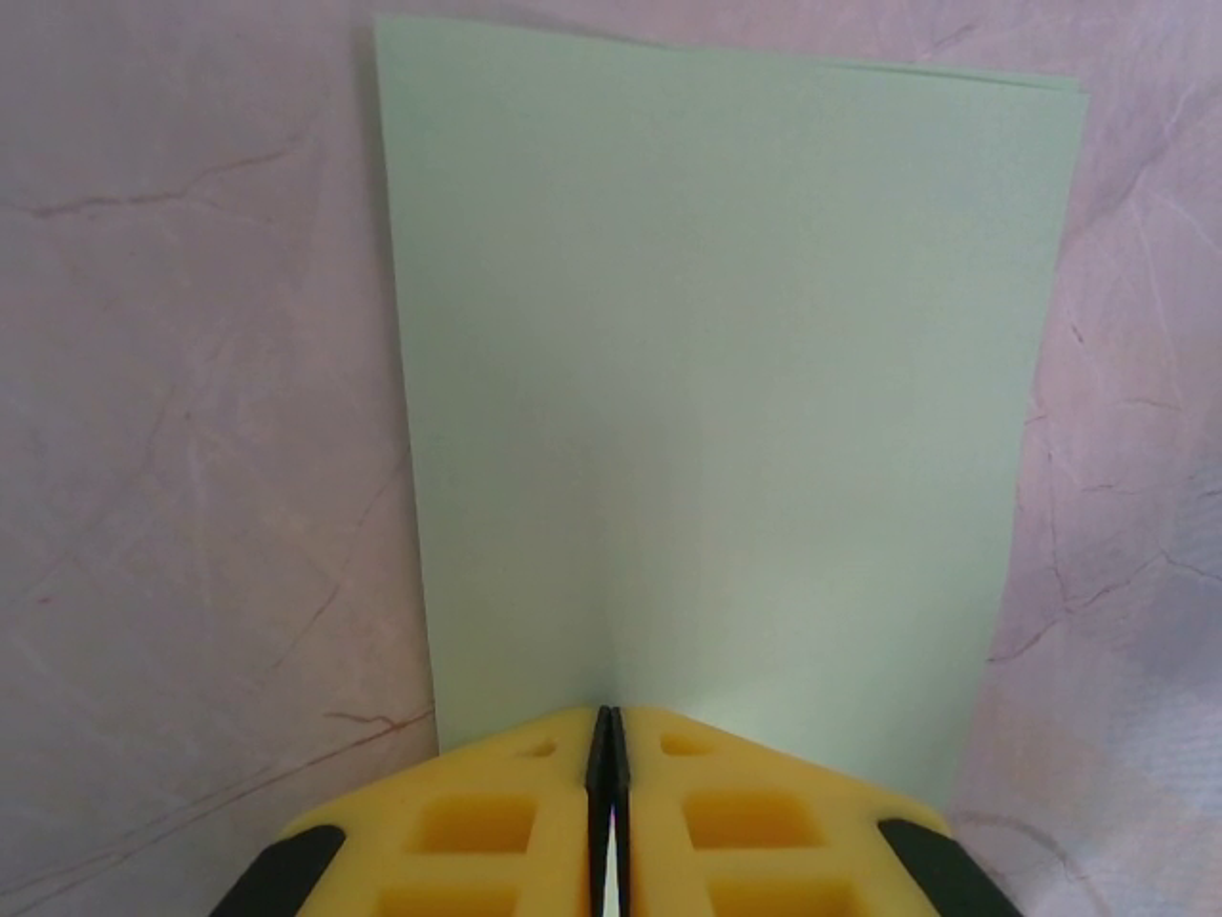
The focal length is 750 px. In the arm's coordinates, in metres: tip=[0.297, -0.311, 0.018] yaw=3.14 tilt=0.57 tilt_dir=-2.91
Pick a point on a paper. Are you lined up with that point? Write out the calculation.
Paper: at (722, 295)
Where the gripper would land: (603, 741)
Error right in the picture ≈ 0.014 m
Error up in the picture ≈ 0.054 m
Picture right, in the arm's axes = (cos(yaw), sin(yaw)) = (cos(3.14), sin(3.14)) = (-1.000, 0.002)
Picture up, in the arm's axes = (-sin(yaw), cos(yaw)) = (-0.002, -1.000)
Move = error right · picture right + error up · picture up = 0.014 · (-1.000, 0.002) + 0.054 · (-0.002, -1.000) = (-0.014, -0.054) m
Target = tip + move = (0.297, -0.311) + (-0.014, -0.054) = (0.283, -0.365) m
Length of the move = √((-0.014)² + (-0.054)²) = 0.056 m
Lined up (within 0.02 m)? 0.056 ≥ 0.02, so no
